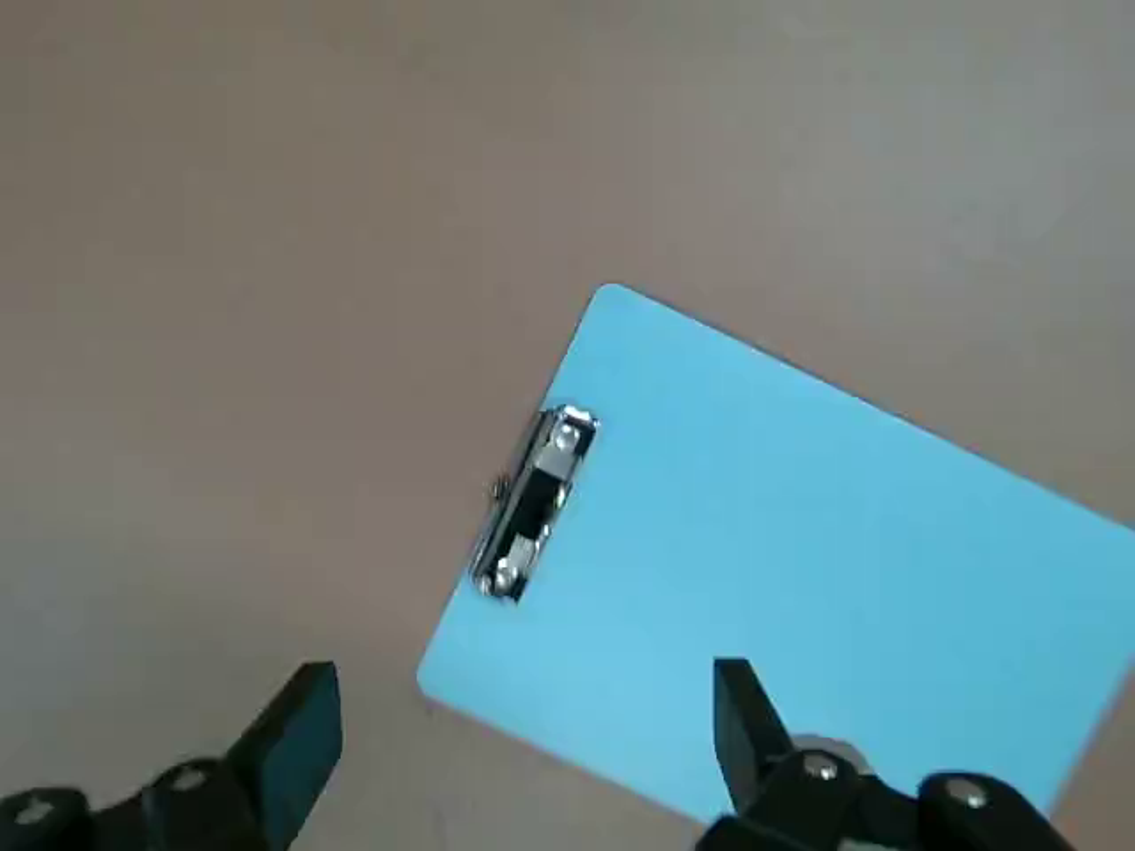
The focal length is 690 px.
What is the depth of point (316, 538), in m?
0.336
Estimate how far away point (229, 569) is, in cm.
33.9
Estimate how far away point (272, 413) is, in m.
0.332
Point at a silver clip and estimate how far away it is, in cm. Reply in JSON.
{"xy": [529, 495], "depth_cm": 32.8}
